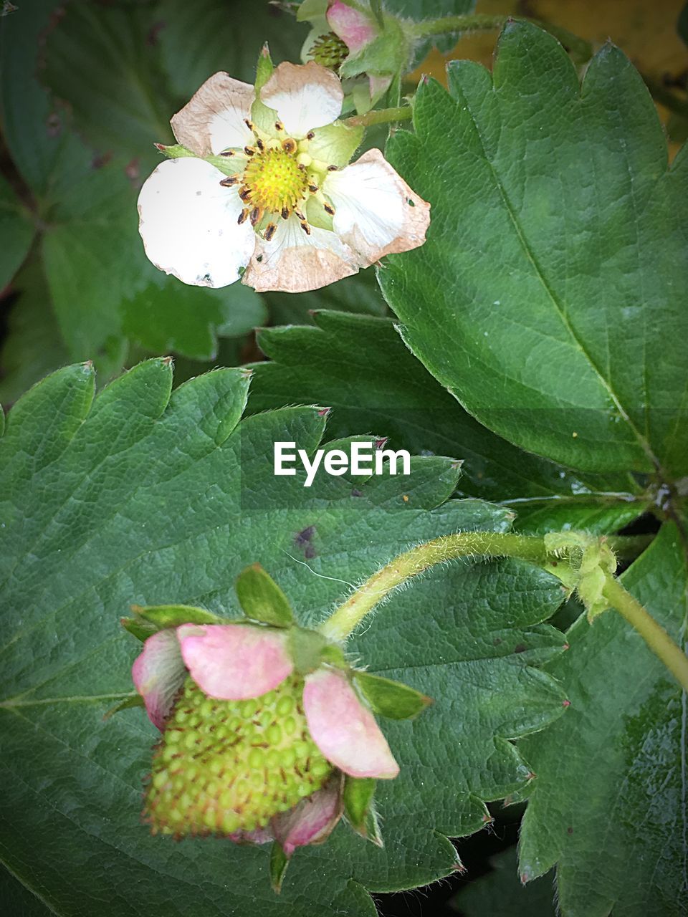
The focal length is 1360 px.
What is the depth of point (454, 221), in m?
0.121
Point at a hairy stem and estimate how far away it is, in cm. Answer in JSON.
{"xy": [420, 565], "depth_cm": 10.7}
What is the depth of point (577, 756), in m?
0.122
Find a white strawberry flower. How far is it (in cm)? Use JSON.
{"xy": [274, 188], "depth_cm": 11.8}
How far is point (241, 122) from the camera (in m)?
0.118
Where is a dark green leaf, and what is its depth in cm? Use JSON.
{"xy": [425, 419], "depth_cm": 12.8}
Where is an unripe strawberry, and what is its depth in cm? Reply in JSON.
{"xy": [232, 763], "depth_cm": 9.5}
